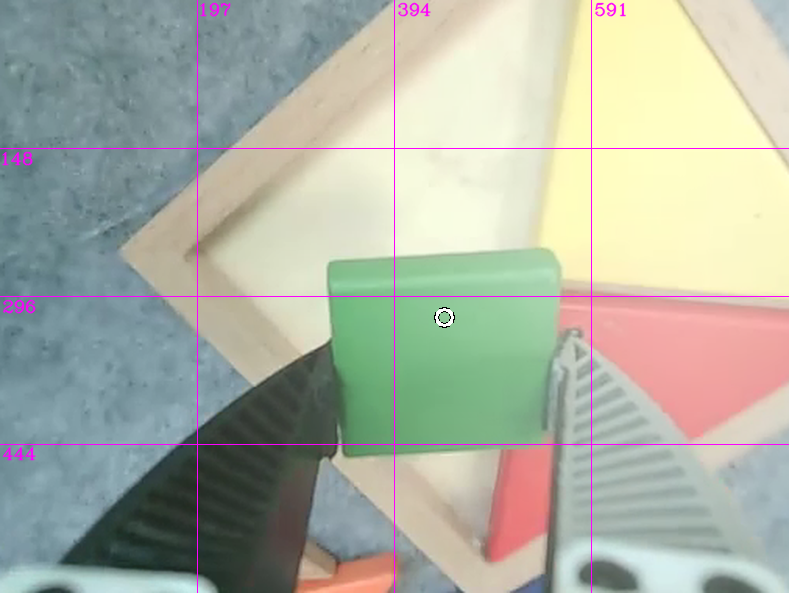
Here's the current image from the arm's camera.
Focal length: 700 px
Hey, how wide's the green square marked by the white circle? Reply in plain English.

I'd say 3.7 cm.

